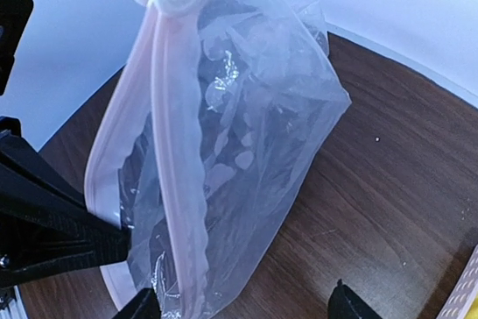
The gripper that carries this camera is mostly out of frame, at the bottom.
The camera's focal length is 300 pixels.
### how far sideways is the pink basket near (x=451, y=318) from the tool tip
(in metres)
Right 0.180 metres.

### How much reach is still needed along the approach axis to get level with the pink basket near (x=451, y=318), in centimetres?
Approximately 4.2 centimetres.

